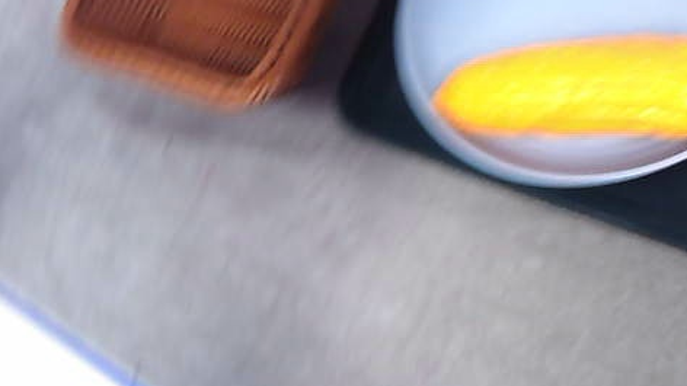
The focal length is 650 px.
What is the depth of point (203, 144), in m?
0.448
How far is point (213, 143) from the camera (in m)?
0.444
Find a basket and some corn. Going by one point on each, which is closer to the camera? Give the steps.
Basket: pixel (203, 6), depth ~ 46.6 cm
Corn: pixel (630, 85), depth ~ 28.6 cm
Compare the depths: 28.6 < 46.6
Closer to the camera: corn
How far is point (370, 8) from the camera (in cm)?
41.4
